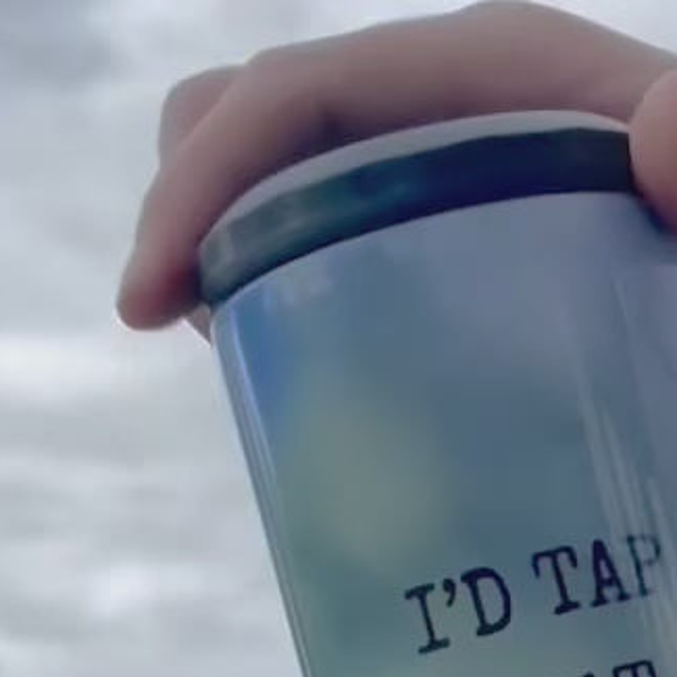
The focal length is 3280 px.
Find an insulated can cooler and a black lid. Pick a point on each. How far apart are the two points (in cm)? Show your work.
Insulated can cooler: pixel (536, 596), depth ≈ 47.8 cm
Black lid: pixel (409, 184), depth ≈ 48.0 cm
Difference in the image plane ≈ 6.3 cm
Depth difference = 48.0 − 47.8 = 0.2 cm
Total distance = √(difference in the image plane² + depth difference²) = √(6.3² + 0.2²) = 6.3 cm
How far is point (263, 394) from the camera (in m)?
0.49
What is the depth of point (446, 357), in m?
0.48
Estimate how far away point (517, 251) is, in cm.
48.3
